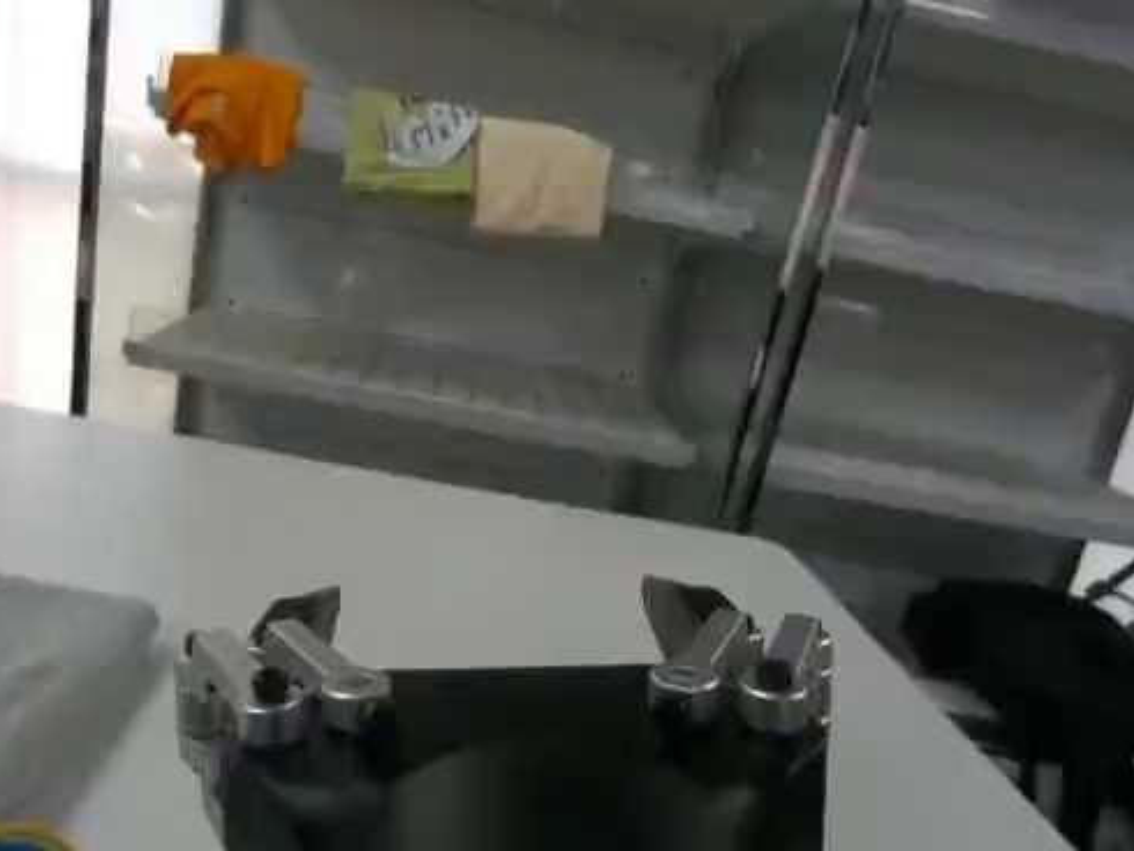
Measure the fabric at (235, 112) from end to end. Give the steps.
True size ≈ 19.0 cm
Edge pixels: (165, 108), (296, 117)
Apparent size = √((296 - 165)² + (117 - 108)²) = 131 px
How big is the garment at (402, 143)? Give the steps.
True size ≈ 17.9 cm
Edge pixels: (348, 139), (473, 149)
Apparent size = √((473 - 348)² + (149 - 139)²) = 125 px
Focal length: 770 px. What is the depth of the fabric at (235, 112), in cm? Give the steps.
Depth = focal length × true size / apparent size = 770 × 19.0 / 131 = 111.7 cm
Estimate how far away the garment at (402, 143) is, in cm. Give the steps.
Depth = focal length × true size / apparent size = 770 × 17.9 / 125 = 110.3 cm
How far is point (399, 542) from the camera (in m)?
0.537
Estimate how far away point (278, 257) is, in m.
1.504
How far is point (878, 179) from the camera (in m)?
1.460
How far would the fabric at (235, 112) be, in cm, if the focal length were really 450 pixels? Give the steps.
Depth = focal length × true size / apparent size = 450 × 19.0 / 131 = 65.3 cm
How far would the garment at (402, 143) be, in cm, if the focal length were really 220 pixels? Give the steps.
Depth = focal length × true size / apparent size = 220 × 17.9 / 125 = 31.5 cm
